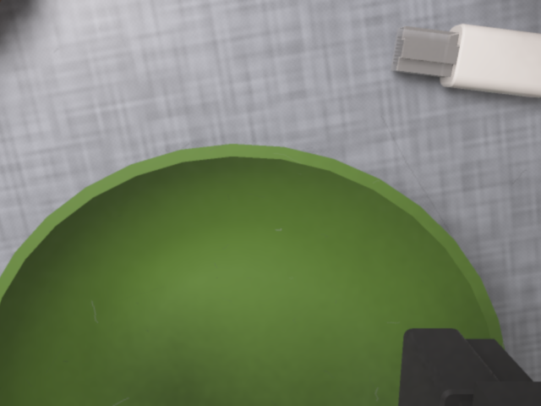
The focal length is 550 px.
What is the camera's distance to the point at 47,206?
0.534 feet

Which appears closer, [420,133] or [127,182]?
[127,182]

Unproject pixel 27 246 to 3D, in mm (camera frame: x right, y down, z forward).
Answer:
(-59, 11, 132)

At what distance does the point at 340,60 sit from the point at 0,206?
0.109 metres

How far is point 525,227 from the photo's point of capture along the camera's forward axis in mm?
174

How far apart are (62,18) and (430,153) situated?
0.370 feet

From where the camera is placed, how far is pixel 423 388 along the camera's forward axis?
0.286 ft

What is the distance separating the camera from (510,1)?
159 millimetres

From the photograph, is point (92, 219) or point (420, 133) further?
point (420, 133)

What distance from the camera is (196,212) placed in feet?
0.507

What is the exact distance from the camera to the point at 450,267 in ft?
0.469

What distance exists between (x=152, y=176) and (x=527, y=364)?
0.135m

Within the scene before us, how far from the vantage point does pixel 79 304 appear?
6.19 inches

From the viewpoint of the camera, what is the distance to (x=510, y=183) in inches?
6.71

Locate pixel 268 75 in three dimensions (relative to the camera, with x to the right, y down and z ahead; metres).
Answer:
(-0.001, -0.036, 0.159)

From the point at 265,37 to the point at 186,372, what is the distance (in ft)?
0.342
